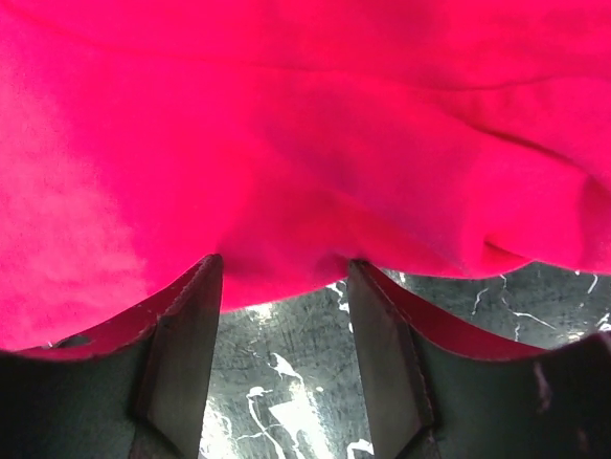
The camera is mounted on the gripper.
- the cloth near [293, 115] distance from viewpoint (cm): 13
